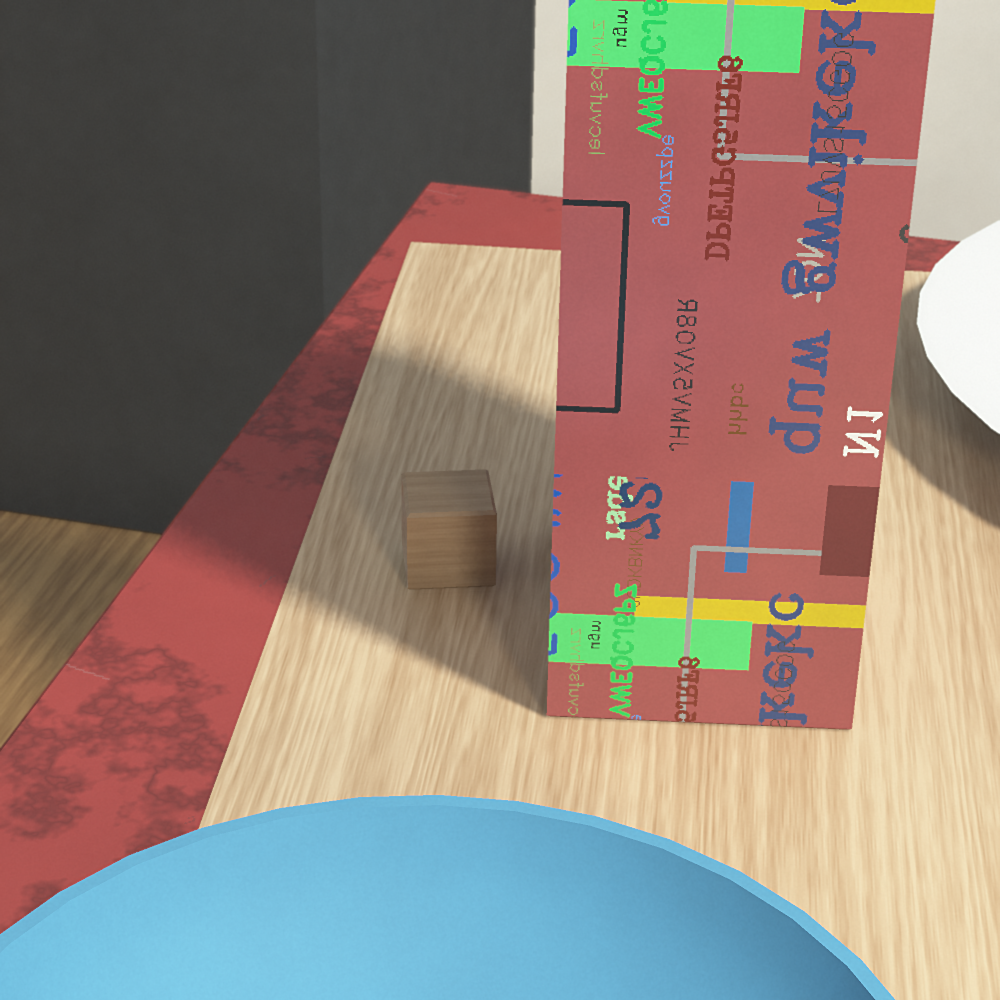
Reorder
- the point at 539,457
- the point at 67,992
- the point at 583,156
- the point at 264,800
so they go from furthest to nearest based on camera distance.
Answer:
the point at 539,457
the point at 264,800
the point at 583,156
the point at 67,992

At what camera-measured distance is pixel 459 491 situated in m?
0.532

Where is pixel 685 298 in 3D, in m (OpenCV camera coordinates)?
(0.036, -0.039, 0.437)

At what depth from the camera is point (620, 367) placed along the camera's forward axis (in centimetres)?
44.5

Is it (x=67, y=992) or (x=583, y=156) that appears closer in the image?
(x=67, y=992)

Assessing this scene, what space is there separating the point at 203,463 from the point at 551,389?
46.45 inches

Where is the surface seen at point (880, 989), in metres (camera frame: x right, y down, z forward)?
(0.062, 0.079, 0.361)

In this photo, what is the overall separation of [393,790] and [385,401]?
0.175 meters

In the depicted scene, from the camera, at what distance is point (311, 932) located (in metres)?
0.398

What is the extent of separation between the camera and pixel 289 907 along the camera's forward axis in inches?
15.67

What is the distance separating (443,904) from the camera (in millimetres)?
402

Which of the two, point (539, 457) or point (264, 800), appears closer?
point (264, 800)

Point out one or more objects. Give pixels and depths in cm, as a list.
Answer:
- cube (448, 529): 52.6 cm

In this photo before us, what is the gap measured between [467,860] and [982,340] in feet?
0.921

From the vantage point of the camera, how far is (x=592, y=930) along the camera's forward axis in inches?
15.60

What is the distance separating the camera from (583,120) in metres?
0.420

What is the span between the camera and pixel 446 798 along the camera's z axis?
1.322 ft

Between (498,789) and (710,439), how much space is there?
86mm
